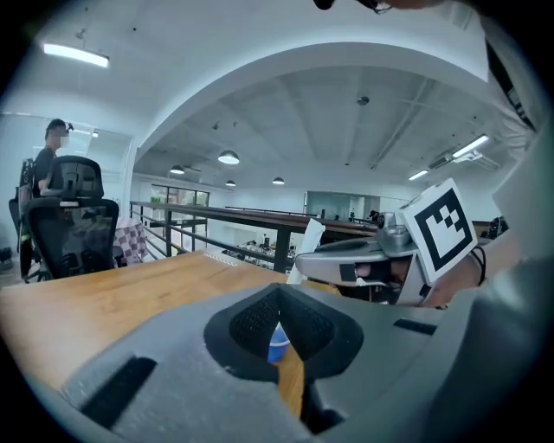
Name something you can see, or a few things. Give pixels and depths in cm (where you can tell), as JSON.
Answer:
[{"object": "straw", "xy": [309, 246], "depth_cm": 16.1}, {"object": "cup", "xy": [278, 346]}]

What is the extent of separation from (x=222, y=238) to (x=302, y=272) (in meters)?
9.049

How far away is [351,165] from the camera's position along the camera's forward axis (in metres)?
5.370

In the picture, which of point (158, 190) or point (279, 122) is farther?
point (158, 190)

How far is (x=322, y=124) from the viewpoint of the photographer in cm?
309.4

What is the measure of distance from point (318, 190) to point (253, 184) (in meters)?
3.554

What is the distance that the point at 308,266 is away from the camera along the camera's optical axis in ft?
0.465

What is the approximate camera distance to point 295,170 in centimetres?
624.4

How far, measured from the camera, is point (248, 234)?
7907mm

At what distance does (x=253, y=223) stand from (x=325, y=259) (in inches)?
24.02

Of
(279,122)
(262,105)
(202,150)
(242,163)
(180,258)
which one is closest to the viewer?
(180,258)

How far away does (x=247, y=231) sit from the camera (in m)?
7.897

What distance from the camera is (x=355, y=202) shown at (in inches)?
235.11

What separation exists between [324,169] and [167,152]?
6.975m

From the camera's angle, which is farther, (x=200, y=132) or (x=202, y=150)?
(x=202, y=150)

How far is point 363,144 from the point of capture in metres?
3.607

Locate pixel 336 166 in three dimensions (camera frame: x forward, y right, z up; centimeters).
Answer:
(560.4, 279.0, 259.3)

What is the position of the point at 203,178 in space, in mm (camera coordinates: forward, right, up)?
(5134, -3212, 1870)
